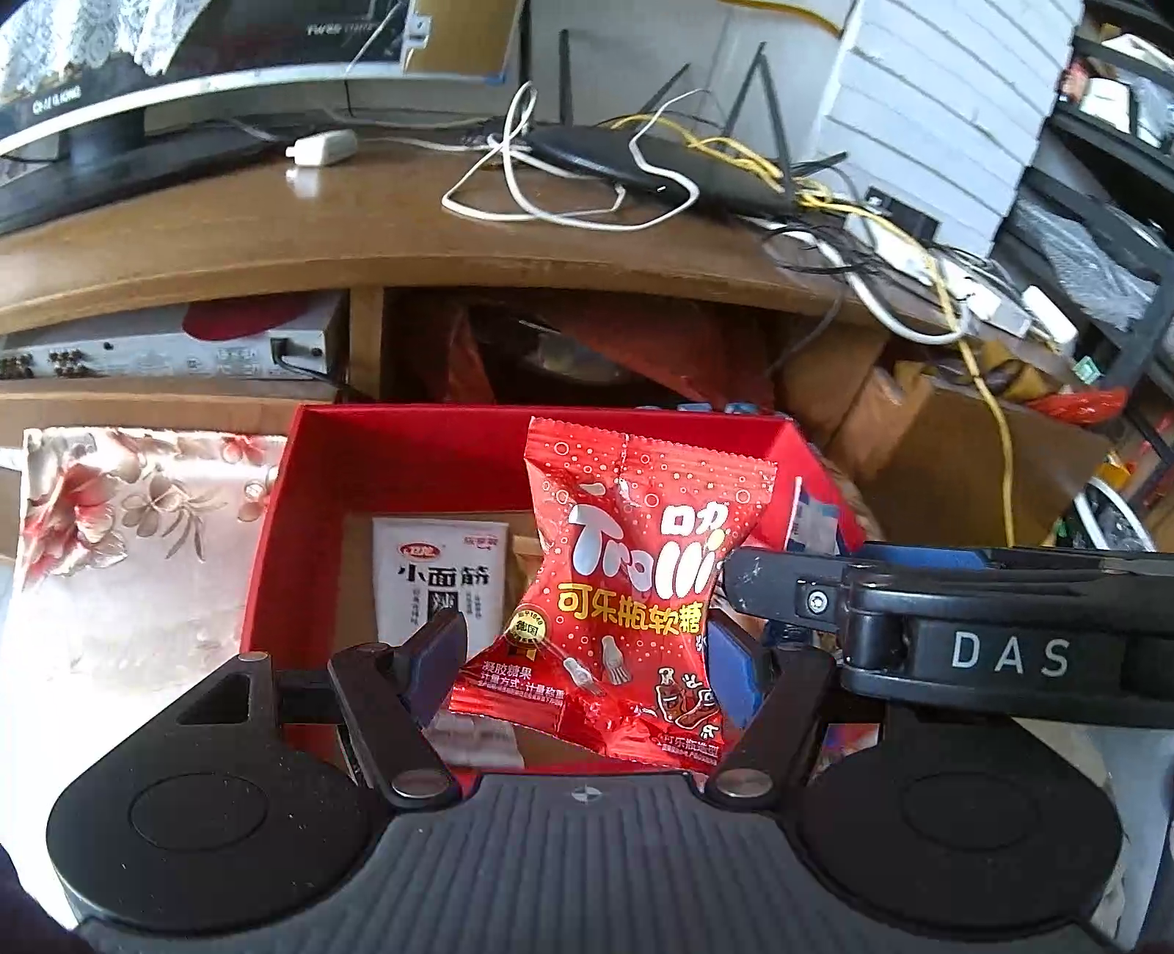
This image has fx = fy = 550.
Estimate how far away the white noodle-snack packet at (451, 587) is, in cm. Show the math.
Real size: about 6.4 cm
Opposite edges: (373, 584), (505, 590)
Size in pixels = sqrt((505 - 373)^2 + (590 - 584)^2) = 132 px
Depth = focal length * real size / size in pixels = 550 * 6.4 / 132 = 26.7 cm
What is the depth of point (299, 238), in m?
0.245
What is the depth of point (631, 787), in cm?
6.1
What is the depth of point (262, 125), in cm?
38.8
